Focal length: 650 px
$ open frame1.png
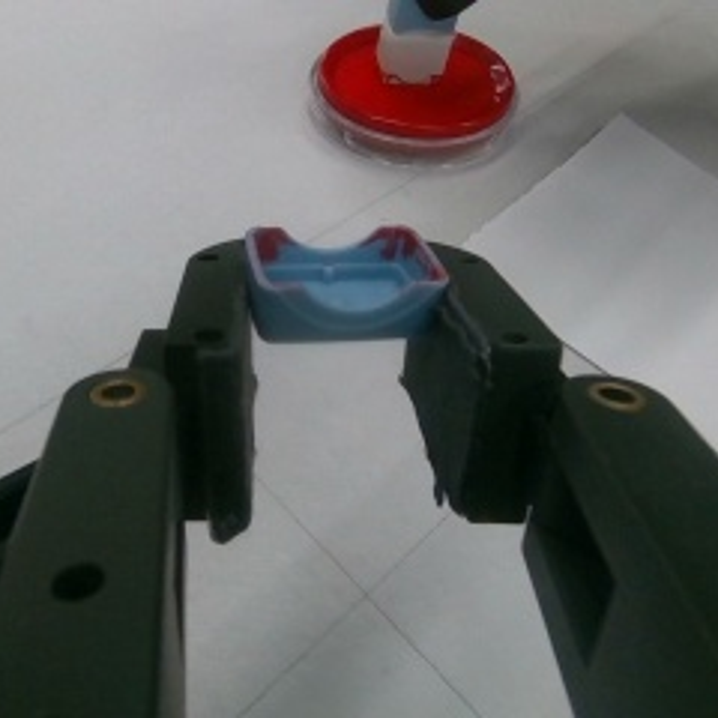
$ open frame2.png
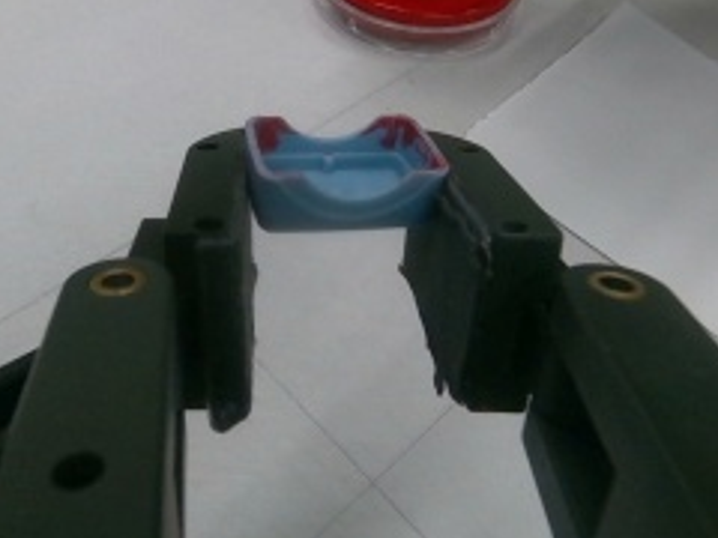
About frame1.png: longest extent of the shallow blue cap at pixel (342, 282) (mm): 30
